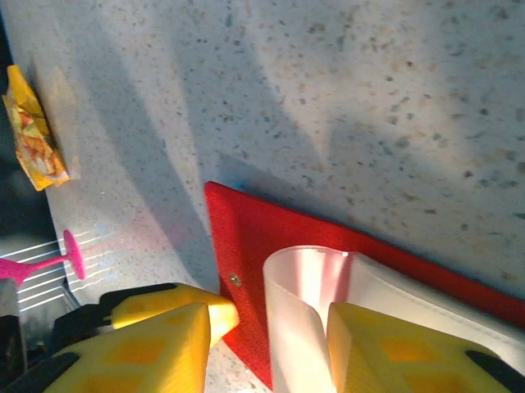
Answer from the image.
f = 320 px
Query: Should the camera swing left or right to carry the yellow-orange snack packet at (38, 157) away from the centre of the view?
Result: Right
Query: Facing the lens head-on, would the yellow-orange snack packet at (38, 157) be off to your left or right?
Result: Right
